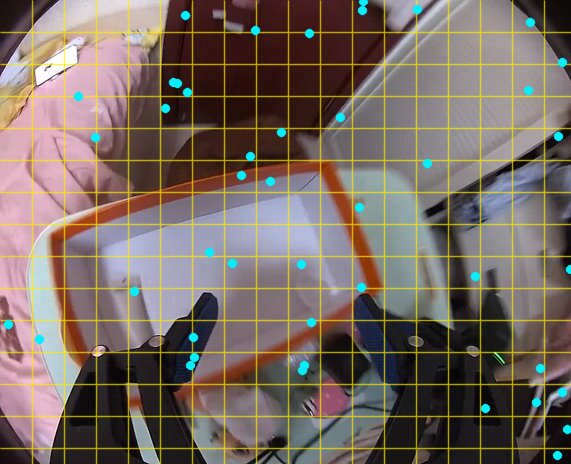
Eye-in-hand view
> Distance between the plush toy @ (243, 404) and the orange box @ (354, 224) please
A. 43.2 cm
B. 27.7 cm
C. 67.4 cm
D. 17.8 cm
D.
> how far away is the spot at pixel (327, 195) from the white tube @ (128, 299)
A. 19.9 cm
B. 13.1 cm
A.
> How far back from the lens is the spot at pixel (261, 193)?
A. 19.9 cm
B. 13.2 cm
A.
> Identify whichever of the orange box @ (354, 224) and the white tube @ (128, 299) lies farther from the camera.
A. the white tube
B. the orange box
B.
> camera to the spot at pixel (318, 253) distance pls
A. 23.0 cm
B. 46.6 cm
A.
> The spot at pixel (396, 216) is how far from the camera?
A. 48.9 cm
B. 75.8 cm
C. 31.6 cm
C.
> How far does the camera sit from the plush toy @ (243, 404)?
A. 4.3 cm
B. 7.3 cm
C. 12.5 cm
C.
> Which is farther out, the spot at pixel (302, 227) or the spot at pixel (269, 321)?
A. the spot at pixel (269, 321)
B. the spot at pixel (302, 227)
B.
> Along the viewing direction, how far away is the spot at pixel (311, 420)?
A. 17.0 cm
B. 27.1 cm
A.
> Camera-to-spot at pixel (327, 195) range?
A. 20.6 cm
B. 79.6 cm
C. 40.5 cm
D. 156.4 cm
A.
